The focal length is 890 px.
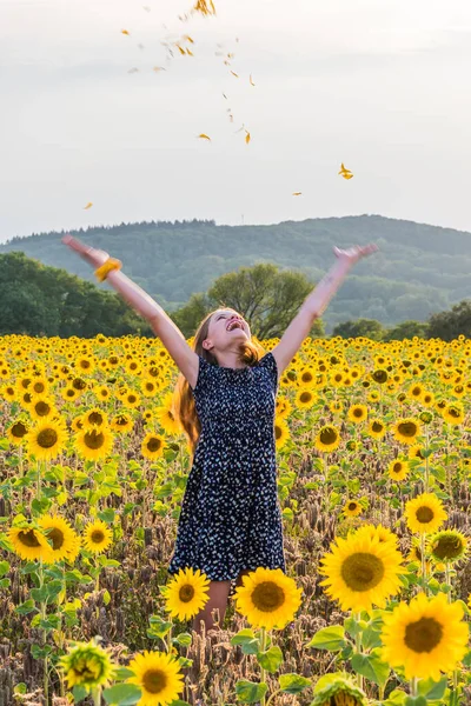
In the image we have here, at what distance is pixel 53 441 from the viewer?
5207mm

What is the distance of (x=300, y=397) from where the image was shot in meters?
8.49

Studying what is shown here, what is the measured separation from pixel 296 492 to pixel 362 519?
116cm

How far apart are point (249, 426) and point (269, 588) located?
188 cm

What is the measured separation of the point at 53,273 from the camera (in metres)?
58.3

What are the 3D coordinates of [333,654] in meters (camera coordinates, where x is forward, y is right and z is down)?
(4.00, 0.44, 1.35)

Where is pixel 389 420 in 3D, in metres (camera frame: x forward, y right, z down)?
(9.09, 1.56, 0.69)

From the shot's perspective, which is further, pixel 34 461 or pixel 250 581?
pixel 34 461

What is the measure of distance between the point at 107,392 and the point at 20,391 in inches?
48.9

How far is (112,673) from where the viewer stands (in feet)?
6.03

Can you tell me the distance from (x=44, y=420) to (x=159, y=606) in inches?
55.7

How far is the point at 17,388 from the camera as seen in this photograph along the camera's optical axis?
8648mm

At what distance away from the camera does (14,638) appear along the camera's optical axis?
14.1ft

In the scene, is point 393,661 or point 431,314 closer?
point 393,661

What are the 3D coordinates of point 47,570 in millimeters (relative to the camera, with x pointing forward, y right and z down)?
(3861, -812, 939)

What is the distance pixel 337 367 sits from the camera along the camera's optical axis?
12031 millimetres

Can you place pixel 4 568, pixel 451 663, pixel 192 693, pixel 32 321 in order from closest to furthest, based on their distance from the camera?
pixel 451 663 → pixel 192 693 → pixel 4 568 → pixel 32 321

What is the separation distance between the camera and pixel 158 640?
13.9ft

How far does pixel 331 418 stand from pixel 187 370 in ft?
21.9

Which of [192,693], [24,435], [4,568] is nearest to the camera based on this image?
[192,693]

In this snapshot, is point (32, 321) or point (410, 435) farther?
point (32, 321)

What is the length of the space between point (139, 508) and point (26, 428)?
134cm

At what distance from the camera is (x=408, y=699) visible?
1943 mm
